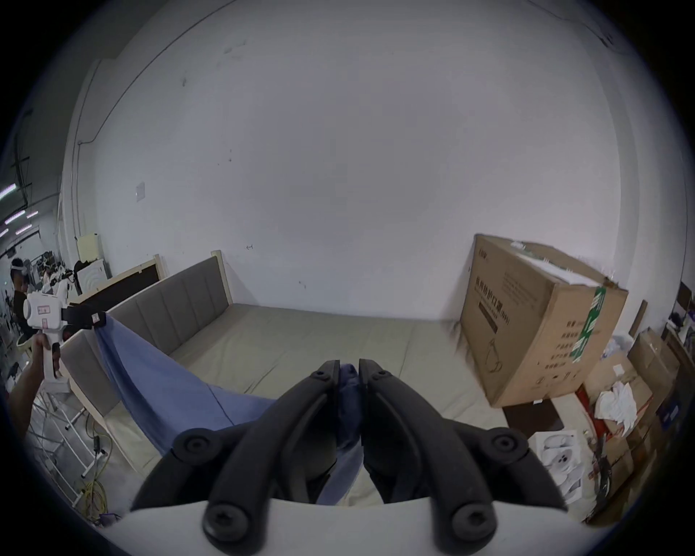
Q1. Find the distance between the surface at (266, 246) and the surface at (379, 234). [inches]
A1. 25.1 inches

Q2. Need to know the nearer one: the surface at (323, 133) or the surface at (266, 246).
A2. the surface at (323, 133)

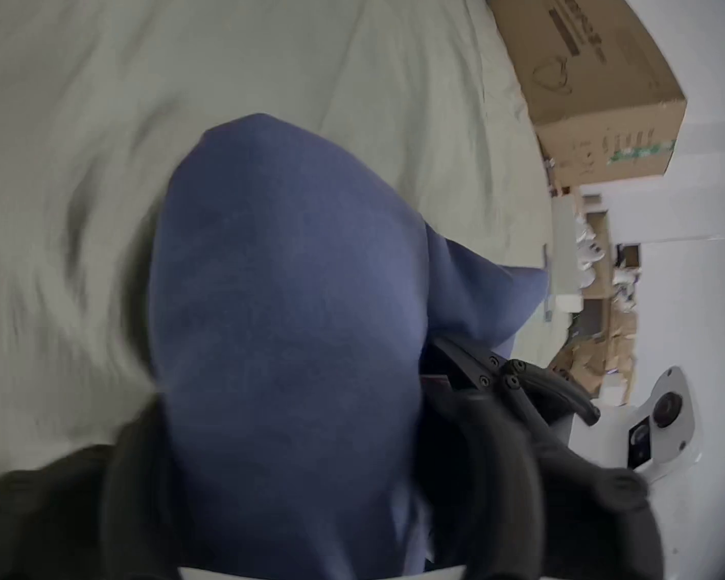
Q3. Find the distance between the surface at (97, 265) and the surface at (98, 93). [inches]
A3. 2.3 inches

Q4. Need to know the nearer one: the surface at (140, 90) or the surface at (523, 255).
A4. the surface at (140, 90)

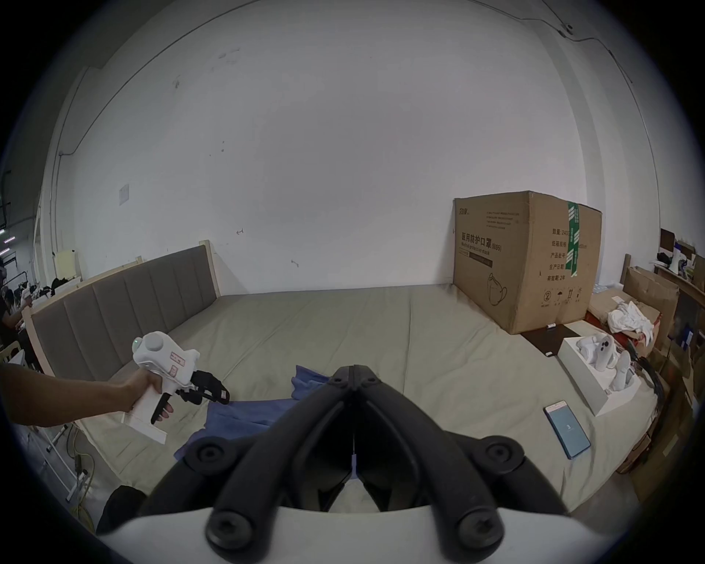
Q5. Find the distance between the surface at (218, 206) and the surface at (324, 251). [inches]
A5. 29.1 inches

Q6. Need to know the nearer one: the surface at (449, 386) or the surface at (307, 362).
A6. the surface at (449, 386)

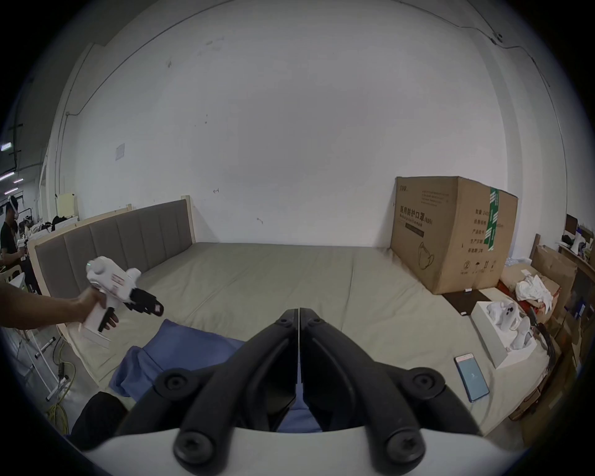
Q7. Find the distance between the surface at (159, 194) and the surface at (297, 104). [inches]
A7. 52.8 inches

